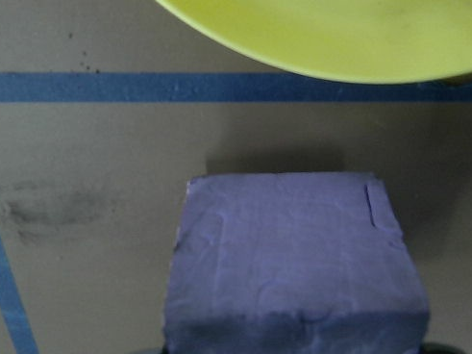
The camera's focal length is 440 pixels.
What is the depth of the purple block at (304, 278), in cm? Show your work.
Actual size ~ 6.6 cm
Edges: (169, 278), (419, 278)
Size in pixels = 419 - 169 = 250 px
Depth = focal length * actual size / size in pixels = 440 * 6.6 / 250 = 11.6 cm
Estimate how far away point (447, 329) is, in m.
0.21
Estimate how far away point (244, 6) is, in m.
0.12
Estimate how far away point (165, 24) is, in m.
0.13
